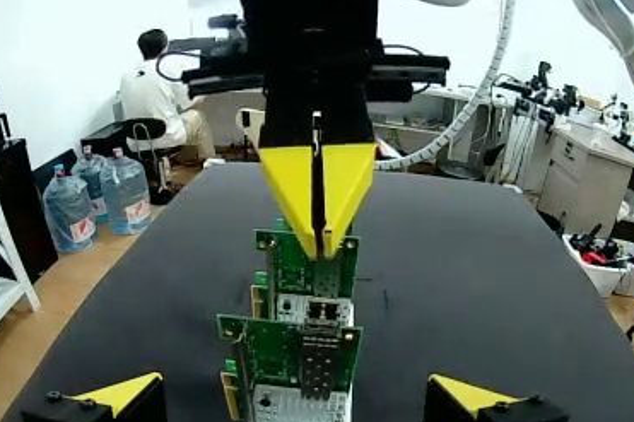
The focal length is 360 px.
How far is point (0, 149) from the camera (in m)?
1.26
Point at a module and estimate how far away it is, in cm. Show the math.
Location: (289, 369)
Endpoints: (217, 326), (357, 352)
Apparent size = √((357 − 217)² + (352 − 326)²) = 142 px
Actual size ≈ 6.5 cm
Depth = focal length × actual size ÷ apparent size = 360 × 6.5 ÷ 142 = 16.5 cm
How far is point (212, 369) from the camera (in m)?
0.31
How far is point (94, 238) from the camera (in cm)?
189.4
